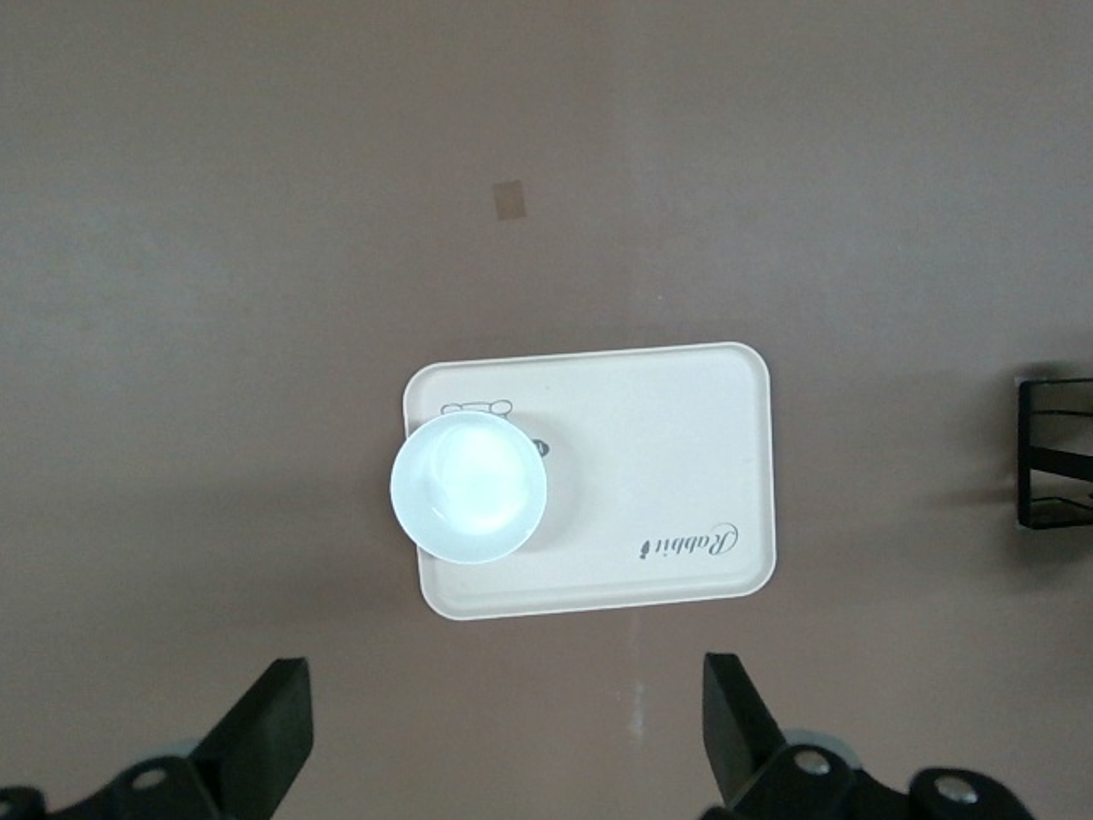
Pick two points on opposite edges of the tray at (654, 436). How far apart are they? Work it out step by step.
Physical size ≈ 21.9 cm
Opposite edges: (583, 354), (601, 607)
Size in the image = sqrt((601 - 583)^2 + (607 - 354)^2) = 254 px
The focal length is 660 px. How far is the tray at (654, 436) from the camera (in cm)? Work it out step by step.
Distance from the camera = focal length * physical size / size in the image = 660 * 21.9 / 254 = 56.9 cm
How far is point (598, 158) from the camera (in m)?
0.541
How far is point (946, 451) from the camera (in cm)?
57.6
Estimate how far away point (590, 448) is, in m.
0.563
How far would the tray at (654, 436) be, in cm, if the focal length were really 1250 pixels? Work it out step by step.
Distance from the camera = focal length * physical size / size in the image = 1250 * 21.9 / 254 = 107.8 cm
